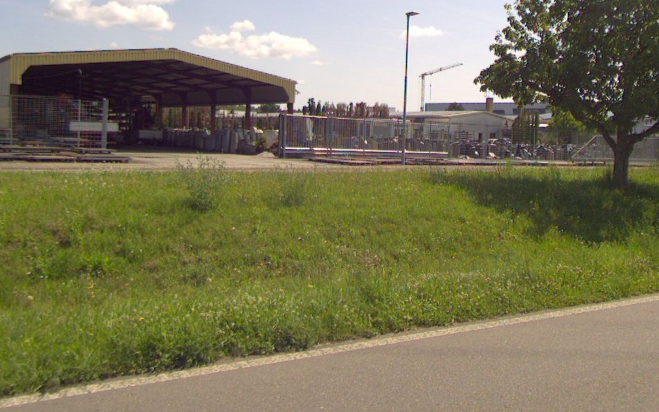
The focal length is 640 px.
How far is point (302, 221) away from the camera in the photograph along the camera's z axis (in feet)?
29.2

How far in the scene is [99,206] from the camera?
830 cm

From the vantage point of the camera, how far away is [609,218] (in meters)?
11.7

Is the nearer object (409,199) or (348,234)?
(348,234)

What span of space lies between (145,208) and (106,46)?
23.7 meters

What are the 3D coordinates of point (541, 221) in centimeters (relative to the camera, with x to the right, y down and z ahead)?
(366, 25, 1106)

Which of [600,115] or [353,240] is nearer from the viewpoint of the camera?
[353,240]

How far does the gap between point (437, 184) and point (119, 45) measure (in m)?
22.8

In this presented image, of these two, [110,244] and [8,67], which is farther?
[8,67]

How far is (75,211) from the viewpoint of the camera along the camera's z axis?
7.67 m

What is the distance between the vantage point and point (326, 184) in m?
11.1

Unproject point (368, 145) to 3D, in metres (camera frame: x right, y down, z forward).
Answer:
(2.11, -3.14, 34.09)

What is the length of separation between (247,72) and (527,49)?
22.3 metres

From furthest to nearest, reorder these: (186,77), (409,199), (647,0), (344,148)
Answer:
(186,77)
(344,148)
(647,0)
(409,199)

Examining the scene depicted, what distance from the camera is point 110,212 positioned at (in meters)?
8.12

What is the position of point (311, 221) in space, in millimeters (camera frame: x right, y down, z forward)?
(-250, 208, 9137)

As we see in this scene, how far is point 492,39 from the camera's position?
49.0ft

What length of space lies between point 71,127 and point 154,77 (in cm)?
1555

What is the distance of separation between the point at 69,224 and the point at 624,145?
12116 mm

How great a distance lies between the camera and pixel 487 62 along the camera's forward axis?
1402cm

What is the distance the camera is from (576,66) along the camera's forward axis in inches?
515

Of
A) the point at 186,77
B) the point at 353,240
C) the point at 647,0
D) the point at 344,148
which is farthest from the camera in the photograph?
the point at 186,77

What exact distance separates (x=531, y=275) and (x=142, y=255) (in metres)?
4.39
